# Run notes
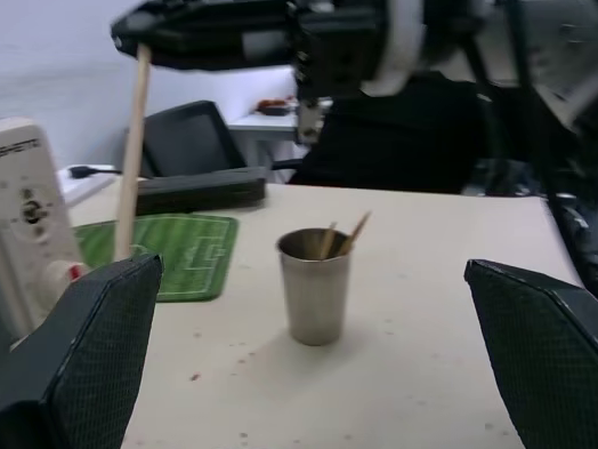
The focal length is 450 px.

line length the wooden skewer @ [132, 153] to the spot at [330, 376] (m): 0.231
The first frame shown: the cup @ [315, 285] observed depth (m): 0.353
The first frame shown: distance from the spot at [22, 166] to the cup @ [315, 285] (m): 0.218
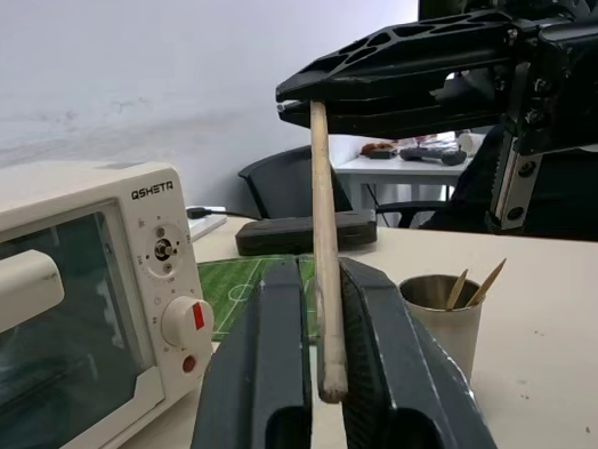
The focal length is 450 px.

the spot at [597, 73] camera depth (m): 0.132
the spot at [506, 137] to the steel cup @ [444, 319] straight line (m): 0.192
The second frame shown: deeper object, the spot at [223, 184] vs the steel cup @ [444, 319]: spot at [223, 184]
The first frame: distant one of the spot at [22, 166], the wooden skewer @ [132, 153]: spot at [22, 166]
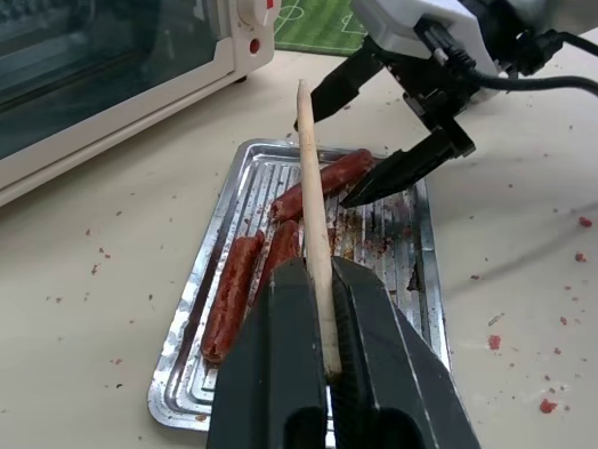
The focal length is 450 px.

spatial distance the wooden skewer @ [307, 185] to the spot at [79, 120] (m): 0.242
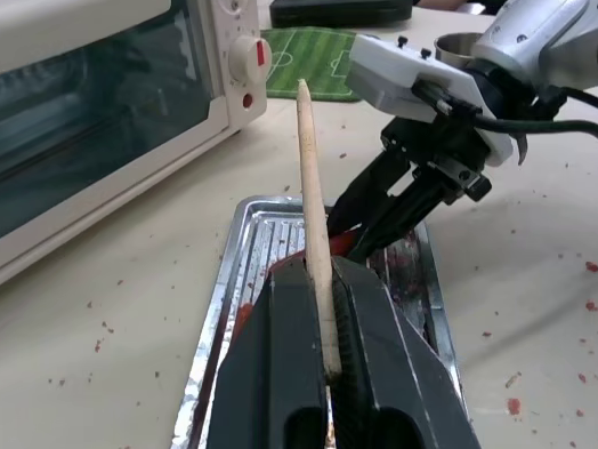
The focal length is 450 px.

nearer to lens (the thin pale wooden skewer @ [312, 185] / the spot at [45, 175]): thin pale wooden skewer @ [312, 185]
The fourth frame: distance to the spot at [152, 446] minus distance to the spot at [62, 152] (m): -0.077
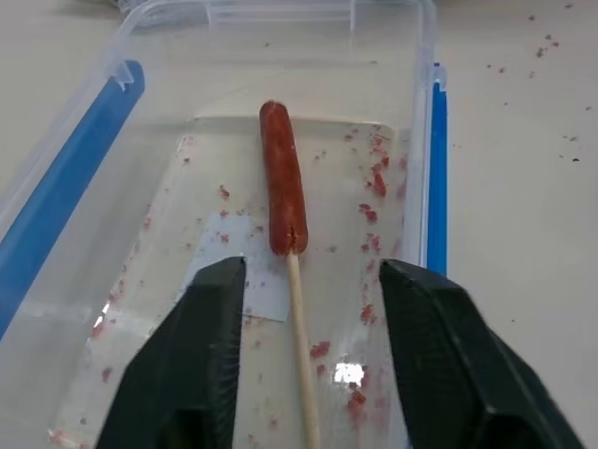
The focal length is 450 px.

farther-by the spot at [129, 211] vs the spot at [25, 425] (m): 0.054
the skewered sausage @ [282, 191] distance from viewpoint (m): 0.207
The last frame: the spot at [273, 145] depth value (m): 0.225
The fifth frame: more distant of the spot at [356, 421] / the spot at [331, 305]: spot at [331, 305]
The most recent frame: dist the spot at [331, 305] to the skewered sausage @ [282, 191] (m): 0.058
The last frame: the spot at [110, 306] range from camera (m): 0.194
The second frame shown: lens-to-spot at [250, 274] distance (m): 0.583
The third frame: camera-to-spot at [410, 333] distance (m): 0.070
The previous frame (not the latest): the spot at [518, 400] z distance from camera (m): 0.222
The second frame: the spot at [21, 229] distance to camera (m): 0.228
